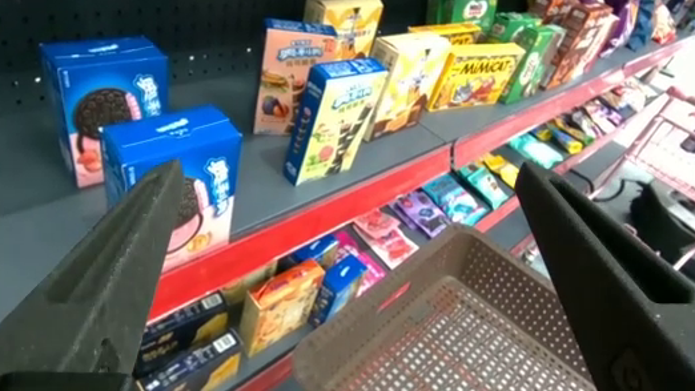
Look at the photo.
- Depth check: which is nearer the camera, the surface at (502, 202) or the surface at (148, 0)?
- The surface at (148, 0).
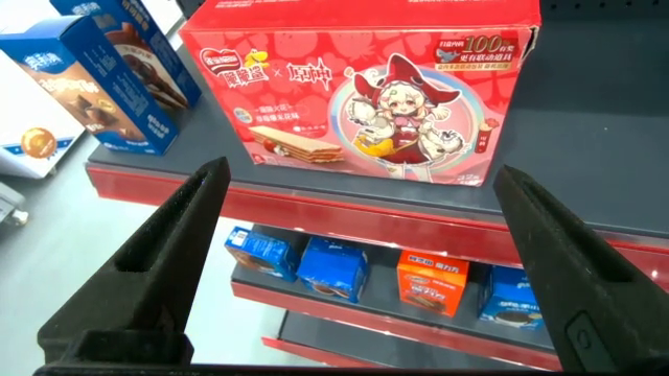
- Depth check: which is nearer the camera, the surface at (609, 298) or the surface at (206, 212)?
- The surface at (609, 298).
